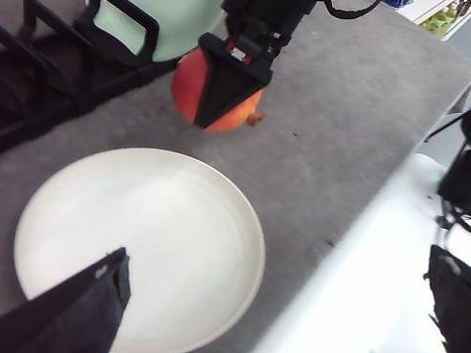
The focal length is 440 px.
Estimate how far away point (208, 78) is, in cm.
39.2
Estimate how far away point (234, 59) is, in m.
0.380
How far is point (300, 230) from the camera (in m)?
0.468
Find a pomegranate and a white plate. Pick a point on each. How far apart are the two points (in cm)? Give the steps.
Pomegranate: at (188, 80), depth ~ 41.8 cm
White plate: at (186, 227), depth ~ 42.0 cm
Difference across the image ~ 14.0 cm
Depth difference = 42.0 - 41.8 = 0.2 cm
Total distance = sqrt(difference across the image**2 + depth difference**2) = sqrt(14.0**2 + 0.2**2) = 14.0 cm
